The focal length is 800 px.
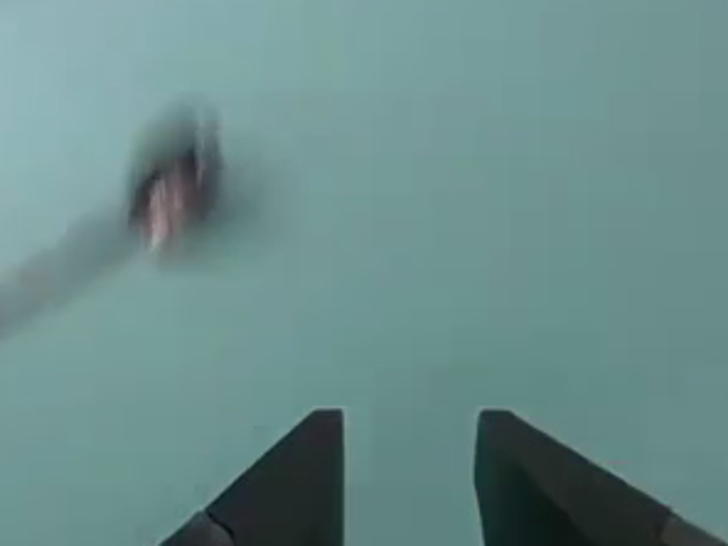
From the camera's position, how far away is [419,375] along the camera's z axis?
0.891ft

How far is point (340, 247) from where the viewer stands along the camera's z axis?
295 mm

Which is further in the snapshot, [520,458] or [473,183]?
[473,183]

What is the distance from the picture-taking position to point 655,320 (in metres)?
0.26

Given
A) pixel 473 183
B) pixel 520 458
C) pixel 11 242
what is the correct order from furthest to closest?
pixel 11 242 > pixel 473 183 > pixel 520 458

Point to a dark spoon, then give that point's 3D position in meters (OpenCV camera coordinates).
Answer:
[75,261], at (-0.120, -0.004, 0.326)

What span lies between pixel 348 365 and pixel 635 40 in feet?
0.51

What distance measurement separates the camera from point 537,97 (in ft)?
0.96

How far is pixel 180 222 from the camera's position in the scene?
31.7cm

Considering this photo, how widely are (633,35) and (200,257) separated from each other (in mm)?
179

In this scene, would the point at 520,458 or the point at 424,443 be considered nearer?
the point at 520,458

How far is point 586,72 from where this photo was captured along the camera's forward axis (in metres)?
0.29

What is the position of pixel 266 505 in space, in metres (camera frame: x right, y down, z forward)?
(-0.009, 0.022, 0.075)

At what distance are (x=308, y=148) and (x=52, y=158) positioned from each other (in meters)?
0.12

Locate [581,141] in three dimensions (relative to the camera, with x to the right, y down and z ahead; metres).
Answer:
(0.076, -0.046, 0.283)

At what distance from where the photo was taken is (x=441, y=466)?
0.853 ft

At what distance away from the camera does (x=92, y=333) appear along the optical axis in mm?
313
